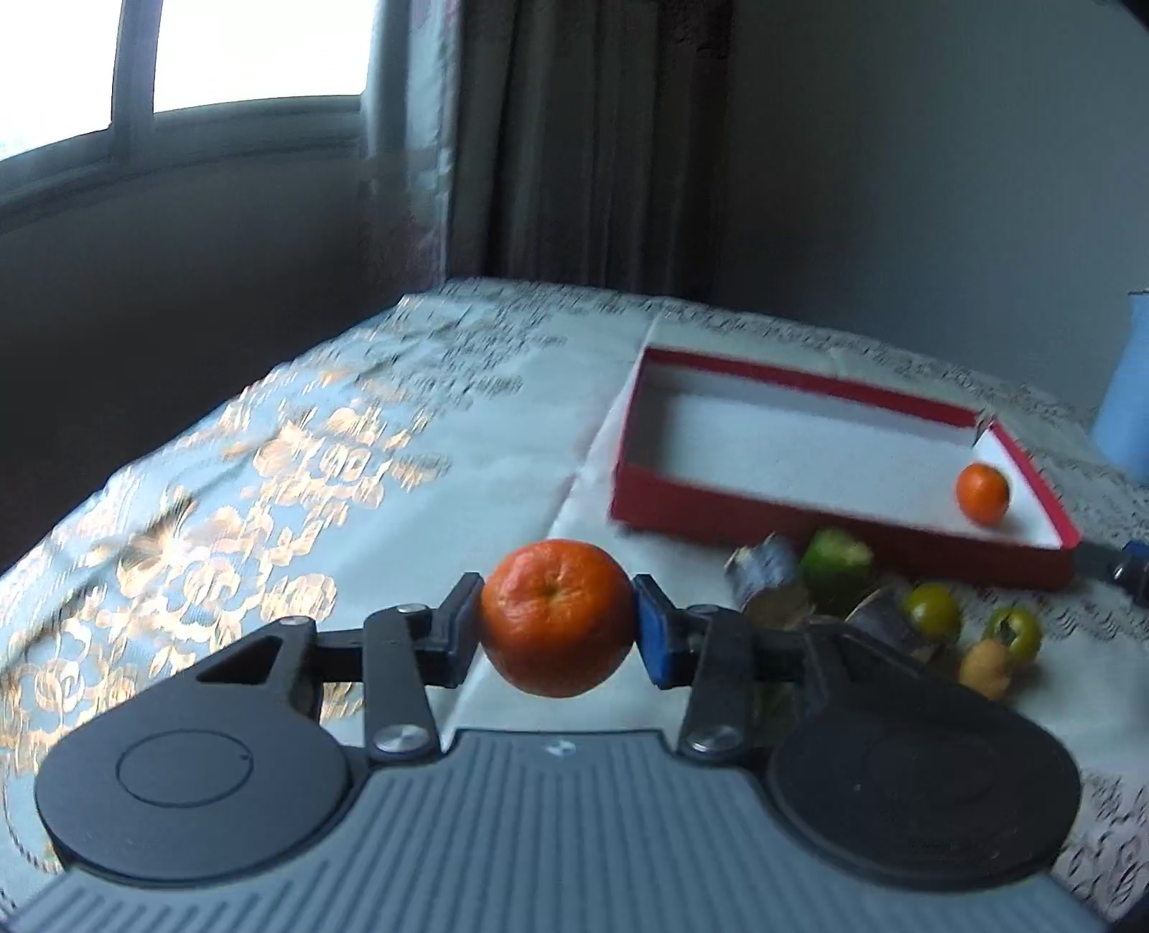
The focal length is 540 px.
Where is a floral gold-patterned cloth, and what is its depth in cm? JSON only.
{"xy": [449, 435], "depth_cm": 34.1}
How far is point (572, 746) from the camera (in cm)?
6.0
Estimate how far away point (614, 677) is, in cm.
19.3
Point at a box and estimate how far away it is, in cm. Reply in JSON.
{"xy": [736, 451], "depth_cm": 33.8}
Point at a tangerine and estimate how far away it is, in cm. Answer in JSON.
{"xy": [556, 603], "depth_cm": 11.9}
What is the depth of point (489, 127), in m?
0.66
